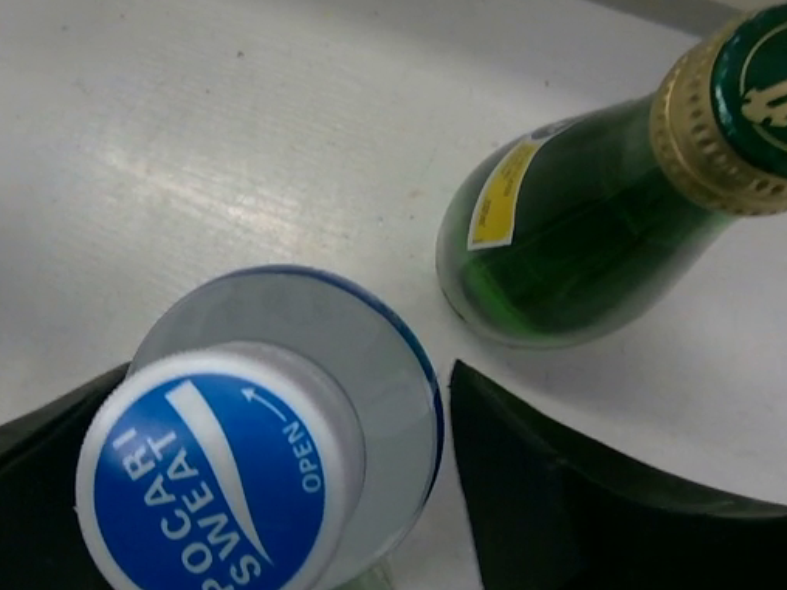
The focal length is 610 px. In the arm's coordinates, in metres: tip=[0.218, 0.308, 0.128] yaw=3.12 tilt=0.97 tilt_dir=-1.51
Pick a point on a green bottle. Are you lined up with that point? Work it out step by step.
Green bottle: pixel (581, 219)
Where the gripper would land if lowered vertically: (295, 380)
Offset right in the image ≈ 0.064 m
Offset up in the image ≈ 0.035 m
Image right, in the arm's axes = (cos(yaw), sin(yaw)) = (cos(3.12), sin(3.12)) = (-1.000, 0.022)
Image up, in the arm's axes = (-sin(yaw), cos(yaw)) = (-0.022, -1.000)
Move = offset right × image right + offset up × image up = 0.064 × (-1.000, 0.022) + 0.035 × (-0.022, -1.000) = (-0.065, -0.034) m
Goal = tip + move = (0.218, 0.308) + (-0.065, -0.034) = (0.153, 0.274) m
Length of the move = √((-0.065)² + (-0.034)²) = 0.073 m
Lined up (within 0.02 m)? 0.073 ≥ 0.02, so no
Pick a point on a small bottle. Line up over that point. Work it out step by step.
Small bottle: pixel (259, 462)
Where the gripper would land if lowered vertically: (295, 380)
Offset right in the image ≈ 0.010 m (measured in the arm's xy plane; from this camera angle, the point appears left of the landing spot)
Offset up in the image ≈ -0.005 m
Image right, in the arm's axes = (cos(yaw), sin(yaw)) = (cos(3.12), sin(3.12)) = (-1.000, 0.022)
Image up, in the arm's axes = (-sin(yaw), cos(yaw)) = (-0.022, -1.000)
Move = offset right × image right + offset up × image up = 0.010 × (-1.000, 0.022) + (-0.005) × (-0.022, -1.000) = (-0.010, 0.005) m
Goal = tip + move = (0.218, 0.308) + (-0.010, 0.005) = (0.208, 0.313) m
Length of the move = √((-0.010)² + 0.005²) = 0.011 m
Lined up already (within 0.02 m)? 0.011 < 0.02, so yes
